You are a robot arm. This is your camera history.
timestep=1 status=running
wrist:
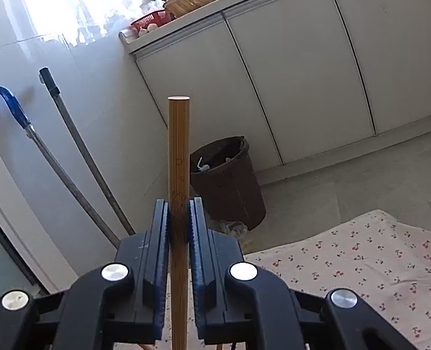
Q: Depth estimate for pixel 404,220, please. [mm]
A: 866 mm
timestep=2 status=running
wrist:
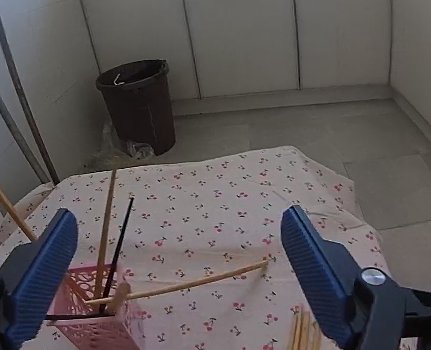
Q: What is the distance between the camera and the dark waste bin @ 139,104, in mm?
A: 1000 mm
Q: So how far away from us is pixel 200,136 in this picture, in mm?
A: 1211 mm
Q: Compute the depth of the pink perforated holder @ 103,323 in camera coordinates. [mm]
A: 264 mm
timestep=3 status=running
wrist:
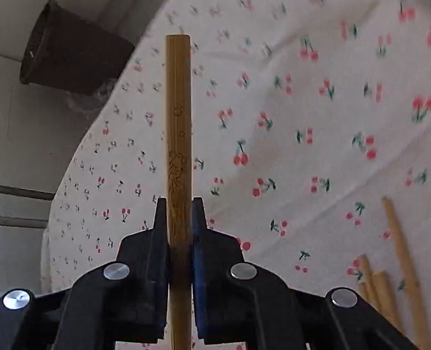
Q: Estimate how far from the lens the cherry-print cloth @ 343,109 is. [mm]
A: 186 mm
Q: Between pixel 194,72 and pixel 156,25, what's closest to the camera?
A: pixel 194,72
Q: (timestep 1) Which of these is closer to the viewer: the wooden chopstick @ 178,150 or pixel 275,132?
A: the wooden chopstick @ 178,150
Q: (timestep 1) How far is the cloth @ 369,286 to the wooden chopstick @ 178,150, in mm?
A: 470 mm
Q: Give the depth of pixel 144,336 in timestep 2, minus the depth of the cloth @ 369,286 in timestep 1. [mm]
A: -106 mm
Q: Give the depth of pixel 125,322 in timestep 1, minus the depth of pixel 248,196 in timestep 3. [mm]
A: -153 mm
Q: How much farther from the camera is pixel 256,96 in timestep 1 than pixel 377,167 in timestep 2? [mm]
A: 255 mm
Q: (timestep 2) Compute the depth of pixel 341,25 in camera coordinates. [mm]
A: 1055 mm
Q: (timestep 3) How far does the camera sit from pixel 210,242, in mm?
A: 96 mm
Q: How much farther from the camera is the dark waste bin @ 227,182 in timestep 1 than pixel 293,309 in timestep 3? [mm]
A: 1002 mm
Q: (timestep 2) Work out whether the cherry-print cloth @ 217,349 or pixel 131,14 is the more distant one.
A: pixel 131,14
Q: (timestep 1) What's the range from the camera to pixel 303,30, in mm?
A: 1028 mm
